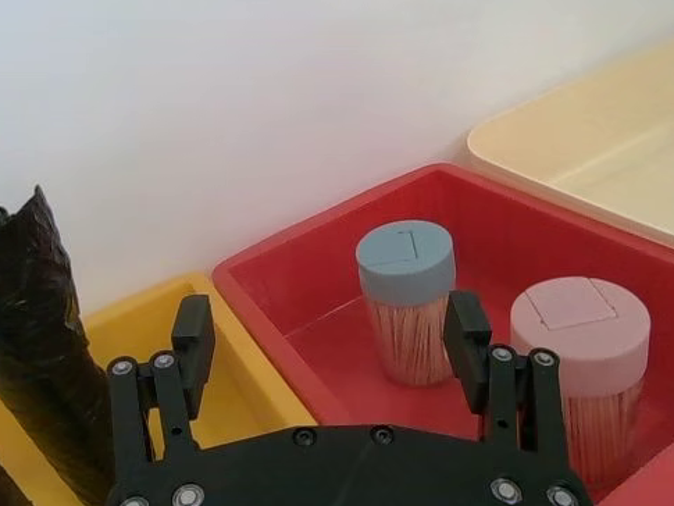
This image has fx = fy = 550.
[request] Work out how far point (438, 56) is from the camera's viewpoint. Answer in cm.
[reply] Somewhere near 39.5 centimetres.
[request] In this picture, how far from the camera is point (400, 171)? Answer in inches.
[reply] Depth: 16.2 inches.
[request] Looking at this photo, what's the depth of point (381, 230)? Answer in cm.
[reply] The depth is 31.7 centimetres.
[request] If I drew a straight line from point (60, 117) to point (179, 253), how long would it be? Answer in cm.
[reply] I get 10.3 centimetres.
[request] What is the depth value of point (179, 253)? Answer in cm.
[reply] Around 33.8 centimetres.
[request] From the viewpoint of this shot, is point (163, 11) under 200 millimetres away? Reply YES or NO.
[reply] NO
